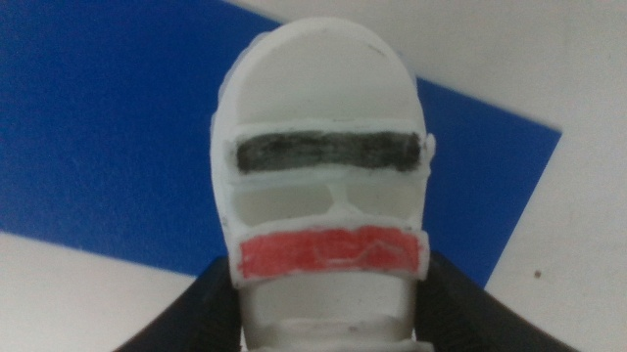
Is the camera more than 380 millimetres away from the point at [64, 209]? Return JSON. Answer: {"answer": false}
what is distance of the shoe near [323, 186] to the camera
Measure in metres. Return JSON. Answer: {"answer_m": 0.102}
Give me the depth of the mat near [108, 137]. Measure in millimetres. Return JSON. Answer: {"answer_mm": 149}
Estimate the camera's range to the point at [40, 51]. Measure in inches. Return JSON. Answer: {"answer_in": 5.5}
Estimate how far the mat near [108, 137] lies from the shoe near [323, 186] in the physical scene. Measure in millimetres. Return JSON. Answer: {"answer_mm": 87}
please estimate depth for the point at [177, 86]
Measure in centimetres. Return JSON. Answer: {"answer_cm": 14.7}
